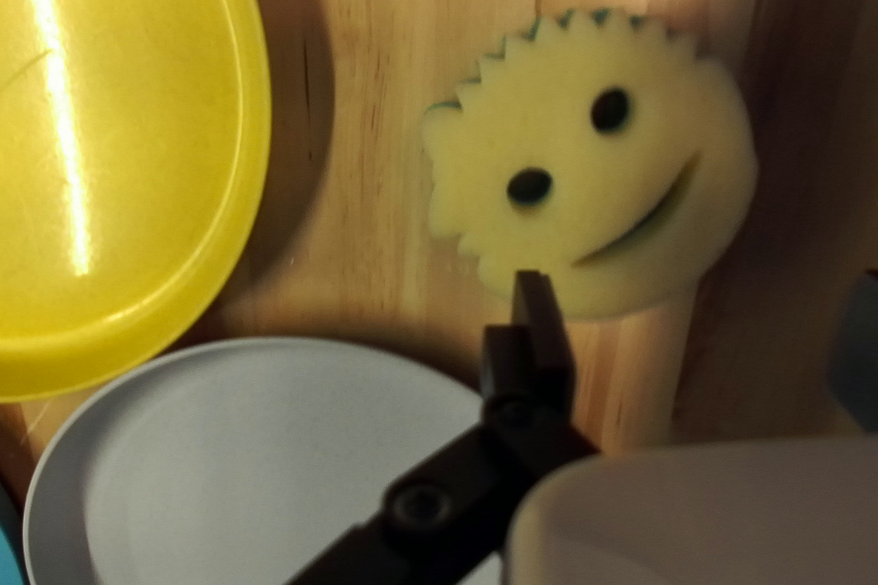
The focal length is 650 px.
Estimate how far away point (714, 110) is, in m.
0.189
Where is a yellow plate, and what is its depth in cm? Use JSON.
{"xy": [58, 109], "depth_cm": 23.3}
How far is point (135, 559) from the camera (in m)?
0.314
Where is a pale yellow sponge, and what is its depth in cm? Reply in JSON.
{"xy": [590, 143], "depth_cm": 19.5}
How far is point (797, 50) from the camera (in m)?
0.219
